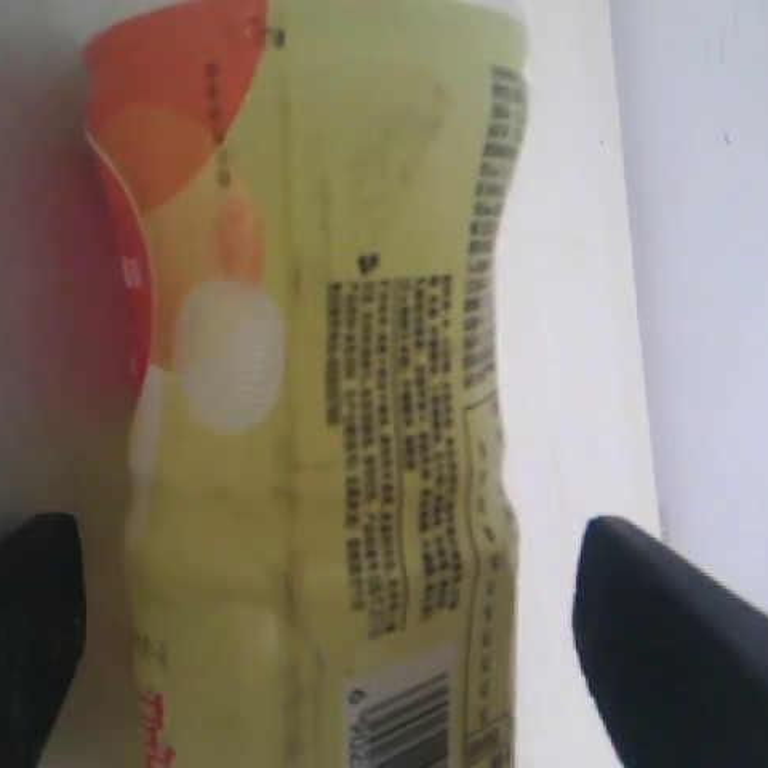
Is the yellow bottle at x=332, y=402 less than 6.3 cm away from the gripper tips or not? Yes.
